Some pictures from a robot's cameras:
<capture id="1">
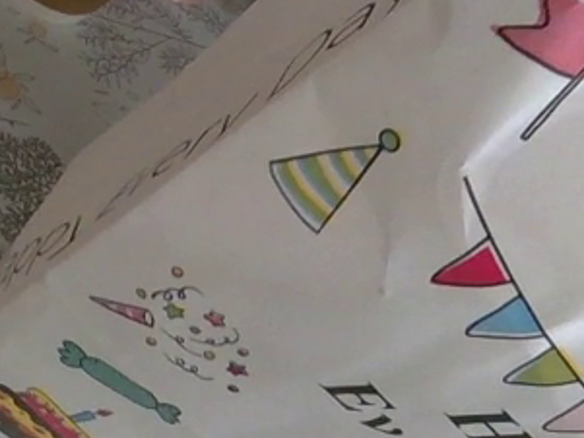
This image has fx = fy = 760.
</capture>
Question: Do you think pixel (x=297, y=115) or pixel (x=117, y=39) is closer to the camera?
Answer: Pixel (x=297, y=115)

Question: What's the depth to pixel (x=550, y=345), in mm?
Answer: 146 mm

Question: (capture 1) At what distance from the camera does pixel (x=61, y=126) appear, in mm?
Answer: 361 mm

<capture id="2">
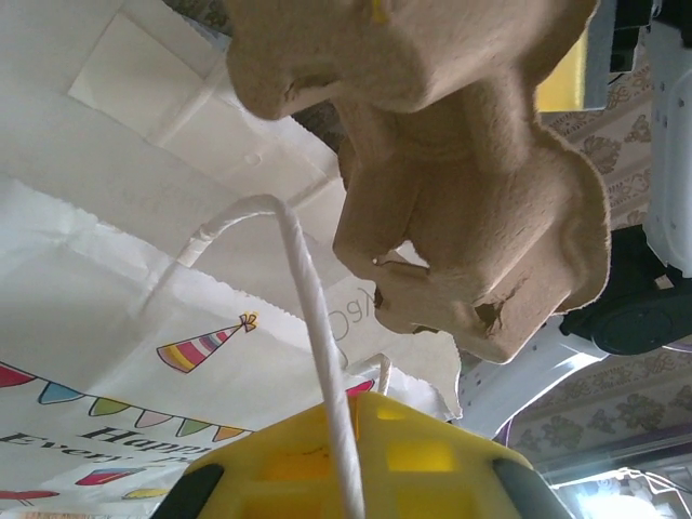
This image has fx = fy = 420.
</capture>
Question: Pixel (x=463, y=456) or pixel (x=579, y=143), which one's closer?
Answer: Pixel (x=463, y=456)

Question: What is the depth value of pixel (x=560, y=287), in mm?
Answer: 153 mm

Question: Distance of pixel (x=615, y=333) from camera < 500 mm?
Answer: Yes

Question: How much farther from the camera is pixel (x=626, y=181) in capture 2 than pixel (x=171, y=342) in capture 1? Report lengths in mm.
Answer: 491 mm

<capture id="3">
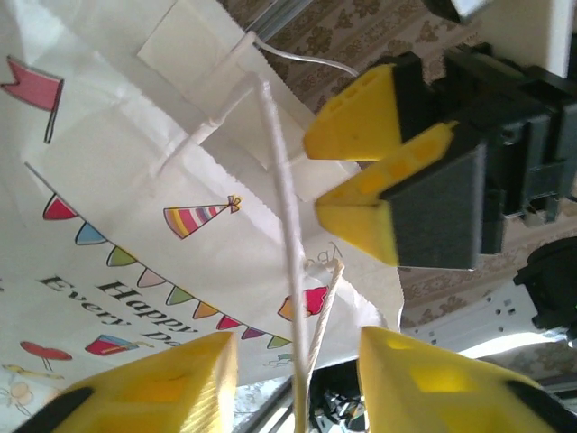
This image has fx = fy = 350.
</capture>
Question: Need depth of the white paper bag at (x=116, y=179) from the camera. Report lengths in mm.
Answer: 119 mm

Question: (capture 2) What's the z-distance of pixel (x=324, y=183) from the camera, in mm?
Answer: 223 mm

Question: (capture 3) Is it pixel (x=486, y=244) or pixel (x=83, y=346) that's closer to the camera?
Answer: Pixel (x=486, y=244)

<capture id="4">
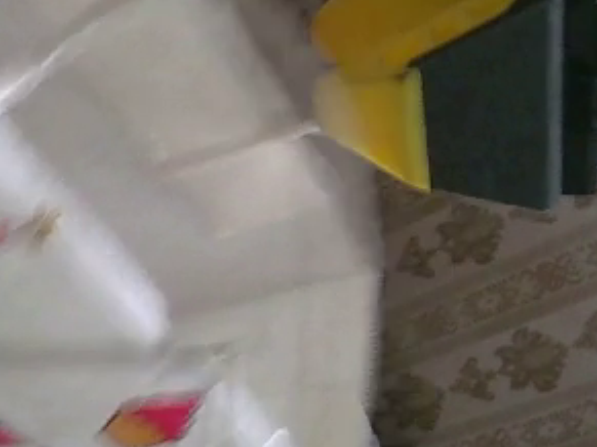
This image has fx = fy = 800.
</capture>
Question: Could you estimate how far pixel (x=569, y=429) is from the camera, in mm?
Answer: 821 mm

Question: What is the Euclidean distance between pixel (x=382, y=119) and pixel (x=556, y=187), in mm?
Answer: 49 mm

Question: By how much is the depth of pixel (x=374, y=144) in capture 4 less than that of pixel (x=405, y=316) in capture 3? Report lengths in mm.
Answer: 607 mm

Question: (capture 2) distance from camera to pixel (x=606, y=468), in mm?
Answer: 723 mm

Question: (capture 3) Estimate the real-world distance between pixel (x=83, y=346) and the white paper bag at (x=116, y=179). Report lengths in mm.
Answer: 128 mm

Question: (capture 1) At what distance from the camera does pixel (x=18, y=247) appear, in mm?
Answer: 253 mm

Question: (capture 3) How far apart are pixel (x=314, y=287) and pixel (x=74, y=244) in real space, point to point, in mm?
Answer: 100 mm

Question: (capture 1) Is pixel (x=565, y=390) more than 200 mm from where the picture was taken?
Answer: No

